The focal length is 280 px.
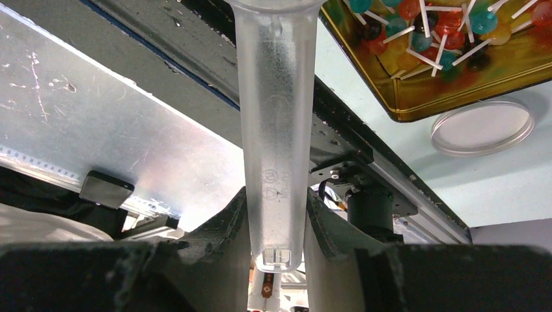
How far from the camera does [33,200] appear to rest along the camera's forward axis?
0.74 m

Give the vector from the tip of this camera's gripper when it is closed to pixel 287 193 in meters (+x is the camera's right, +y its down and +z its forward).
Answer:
(0.004, -0.004, -0.041)

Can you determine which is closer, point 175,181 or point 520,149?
point 520,149

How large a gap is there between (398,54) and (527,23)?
0.08 m

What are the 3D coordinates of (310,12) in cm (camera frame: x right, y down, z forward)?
(0.9, -4.1, 8.0)

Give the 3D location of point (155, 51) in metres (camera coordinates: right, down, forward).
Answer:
(-0.111, -0.096, 0.252)

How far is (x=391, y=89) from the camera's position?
237 mm

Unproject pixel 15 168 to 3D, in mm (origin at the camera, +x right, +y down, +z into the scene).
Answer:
(-509, 22, 538)

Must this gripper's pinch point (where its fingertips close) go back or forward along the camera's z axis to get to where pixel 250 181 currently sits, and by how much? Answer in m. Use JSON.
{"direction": "back", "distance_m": 0.041}

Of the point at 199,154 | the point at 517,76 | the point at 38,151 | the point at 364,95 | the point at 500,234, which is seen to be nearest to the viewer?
the point at 517,76

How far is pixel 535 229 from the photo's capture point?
49.6 centimetres

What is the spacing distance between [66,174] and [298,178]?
0.59 m

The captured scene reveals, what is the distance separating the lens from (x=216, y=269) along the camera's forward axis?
0.204 feet

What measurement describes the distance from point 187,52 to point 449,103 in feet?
0.72

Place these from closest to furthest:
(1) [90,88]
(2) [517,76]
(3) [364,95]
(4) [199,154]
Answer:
1. (2) [517,76]
2. (3) [364,95]
3. (1) [90,88]
4. (4) [199,154]

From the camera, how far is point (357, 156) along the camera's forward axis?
35.4 centimetres

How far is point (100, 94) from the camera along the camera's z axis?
313 millimetres

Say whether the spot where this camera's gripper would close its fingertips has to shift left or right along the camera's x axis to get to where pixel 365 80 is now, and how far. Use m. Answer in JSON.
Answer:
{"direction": "right", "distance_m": 0.059}

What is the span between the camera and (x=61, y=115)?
1.181 ft

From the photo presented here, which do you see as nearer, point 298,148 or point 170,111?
point 298,148

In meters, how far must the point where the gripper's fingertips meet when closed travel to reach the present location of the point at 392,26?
0.14

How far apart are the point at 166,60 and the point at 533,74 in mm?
279

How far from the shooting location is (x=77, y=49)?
25.9cm

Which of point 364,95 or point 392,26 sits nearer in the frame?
point 392,26

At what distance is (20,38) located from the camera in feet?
0.85

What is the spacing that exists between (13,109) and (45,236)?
55.5 centimetres

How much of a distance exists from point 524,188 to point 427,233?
20.9cm
